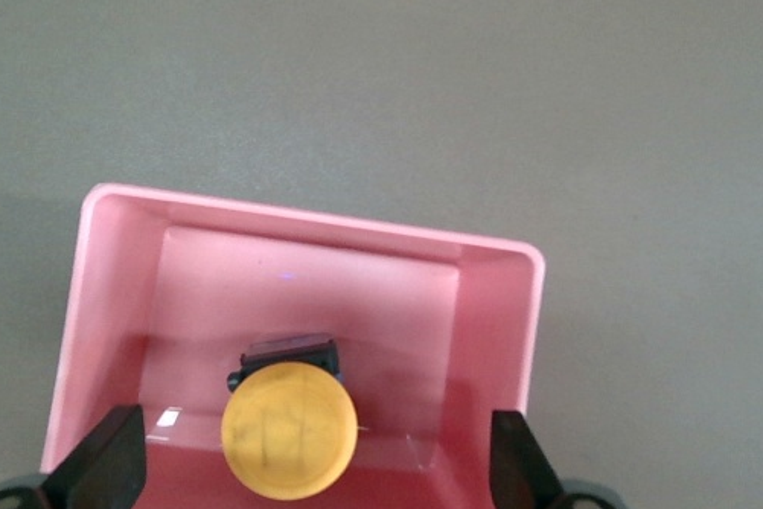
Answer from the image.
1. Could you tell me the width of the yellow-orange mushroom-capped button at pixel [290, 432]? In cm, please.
3.9 centimetres
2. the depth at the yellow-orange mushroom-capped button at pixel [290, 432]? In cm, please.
16.7 centimetres
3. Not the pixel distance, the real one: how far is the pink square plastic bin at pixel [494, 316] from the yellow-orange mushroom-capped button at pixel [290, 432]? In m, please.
0.088 metres
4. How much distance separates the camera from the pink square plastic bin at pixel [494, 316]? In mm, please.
216 millimetres
